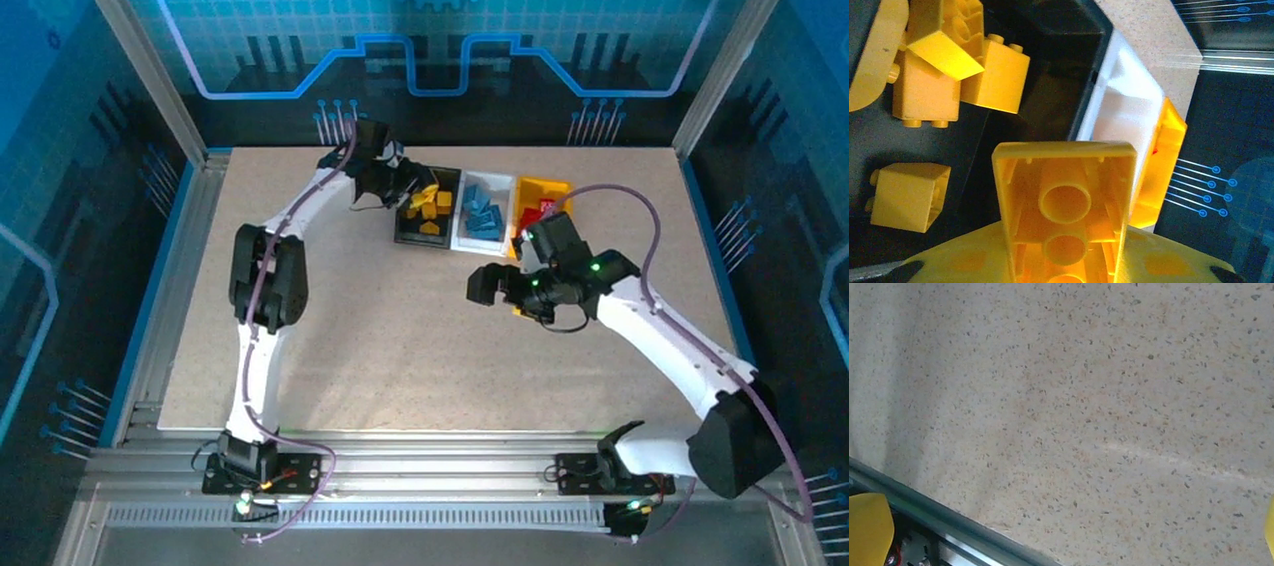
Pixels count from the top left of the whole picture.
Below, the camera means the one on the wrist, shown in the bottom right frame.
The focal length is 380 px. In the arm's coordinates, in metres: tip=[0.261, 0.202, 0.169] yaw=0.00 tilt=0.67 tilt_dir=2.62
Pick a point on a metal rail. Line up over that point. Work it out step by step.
Metal rail: pixel (1002, 561)
Spot straight below the gripper: (1229, 397)
Gap right in the picture ~ -0.205 m
Gap up in the picture ~ -0.190 m
Picture right, in the arm's axes = (cos(yaw), sin(yaw)) = (cos(0.00), sin(0.00)) = (1.000, 0.000)
Picture up, in the arm's axes = (-sin(yaw), cos(yaw)) = (0.000, 1.000)
Move = gap right * picture right + gap up * picture up = -0.205 * (1.000, 0.000) + (-0.190) * (0.000, 1.000) = (-0.205, -0.190) m
New position = tip + move = (0.261, 0.202) + (-0.205, -0.190) = (0.056, 0.012) m
Length of the move = sqrt((-0.205)**2 + (-0.190)**2) = 0.280 m
Lined up to begin with (within 0.02 m)? 0.280 >= 0.02, so no
